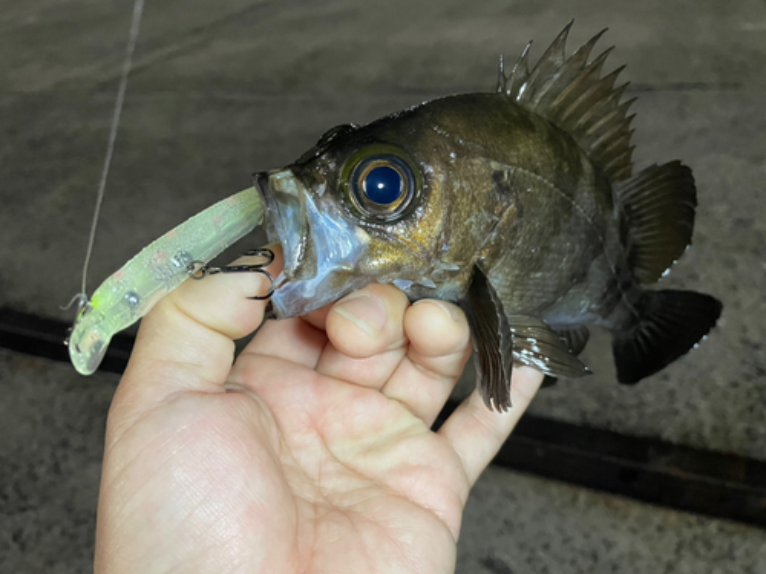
Operator: need width of the fishing lure at x=164, y=273
Robot: About 1.1 cm.
Operator: Tell me the distance between the camera and the fish.
Robot: About 18.1 cm.
